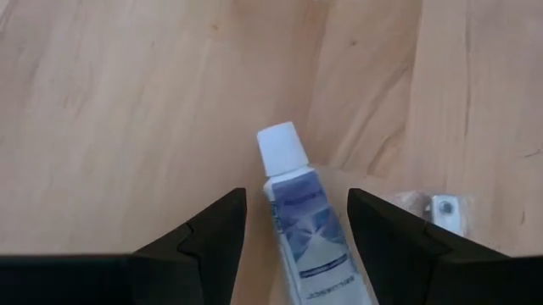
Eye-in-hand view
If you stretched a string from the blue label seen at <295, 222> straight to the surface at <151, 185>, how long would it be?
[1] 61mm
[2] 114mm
1
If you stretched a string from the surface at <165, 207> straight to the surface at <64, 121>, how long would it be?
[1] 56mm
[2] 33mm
1
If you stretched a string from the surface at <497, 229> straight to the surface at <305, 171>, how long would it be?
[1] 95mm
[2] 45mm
1
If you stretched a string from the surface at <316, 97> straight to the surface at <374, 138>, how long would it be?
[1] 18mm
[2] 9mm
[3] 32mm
3
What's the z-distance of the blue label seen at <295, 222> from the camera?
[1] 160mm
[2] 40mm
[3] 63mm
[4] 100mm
4
